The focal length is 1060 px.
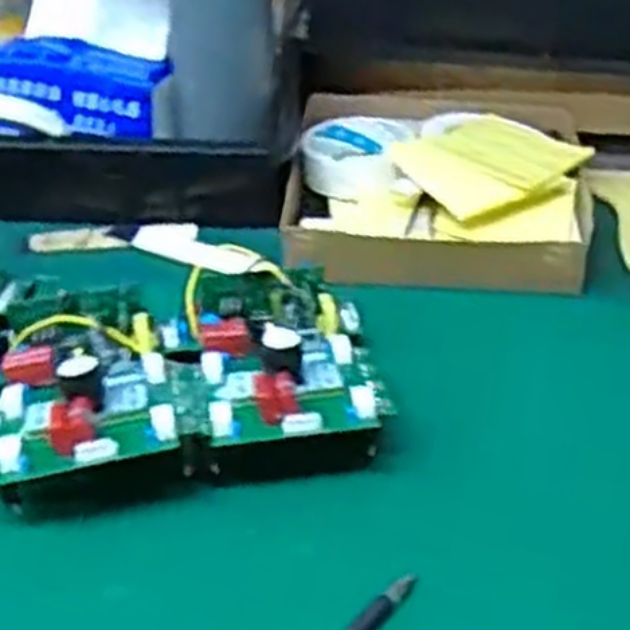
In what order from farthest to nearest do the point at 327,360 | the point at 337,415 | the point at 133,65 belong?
the point at 133,65 > the point at 327,360 > the point at 337,415

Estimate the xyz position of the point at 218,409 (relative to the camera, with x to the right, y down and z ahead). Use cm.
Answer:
(-5.2, 5.1, 58.0)

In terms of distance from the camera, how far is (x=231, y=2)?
31.01 inches

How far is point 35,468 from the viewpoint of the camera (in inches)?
21.74

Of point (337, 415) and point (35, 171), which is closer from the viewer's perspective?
point (337, 415)

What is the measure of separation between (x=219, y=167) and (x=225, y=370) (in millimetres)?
231

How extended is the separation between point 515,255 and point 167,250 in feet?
0.855

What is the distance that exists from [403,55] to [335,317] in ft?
0.994

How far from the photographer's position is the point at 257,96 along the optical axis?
83.4 centimetres

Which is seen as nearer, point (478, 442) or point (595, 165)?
point (478, 442)

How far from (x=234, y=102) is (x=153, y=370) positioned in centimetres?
27.8

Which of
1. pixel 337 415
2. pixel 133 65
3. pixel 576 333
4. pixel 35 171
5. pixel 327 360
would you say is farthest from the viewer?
pixel 35 171

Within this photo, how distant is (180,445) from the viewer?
56.8cm

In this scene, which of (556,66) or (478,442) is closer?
(478,442)

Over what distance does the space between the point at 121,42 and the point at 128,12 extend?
0.026 m

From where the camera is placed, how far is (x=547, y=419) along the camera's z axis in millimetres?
657

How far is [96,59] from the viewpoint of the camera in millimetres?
820

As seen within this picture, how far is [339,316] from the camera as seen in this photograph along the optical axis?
2.230 ft

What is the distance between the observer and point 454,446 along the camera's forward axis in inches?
25.45

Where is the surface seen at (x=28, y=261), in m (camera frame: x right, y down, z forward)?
(-0.204, -0.037, 0.786)

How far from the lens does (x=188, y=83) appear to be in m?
0.818

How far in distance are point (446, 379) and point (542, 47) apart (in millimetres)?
347

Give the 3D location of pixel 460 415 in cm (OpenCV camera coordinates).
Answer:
(9.2, 6.4, 66.2)
